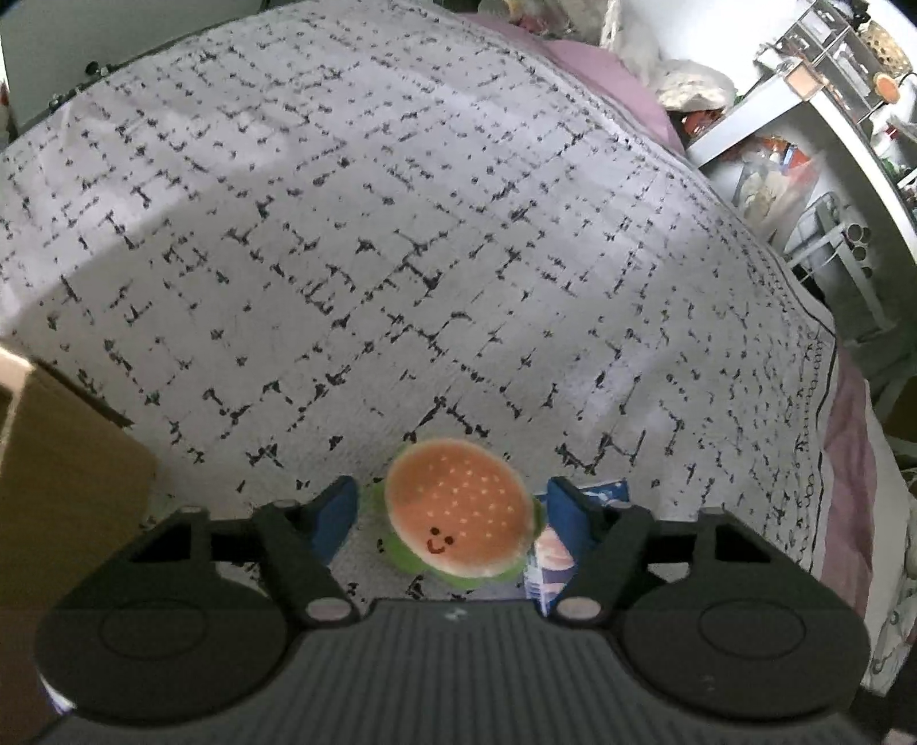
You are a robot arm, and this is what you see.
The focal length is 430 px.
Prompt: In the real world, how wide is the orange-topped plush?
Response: That'd be about 5.7 centimeters.

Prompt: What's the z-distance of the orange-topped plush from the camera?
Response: Close to 14.3 centimeters.

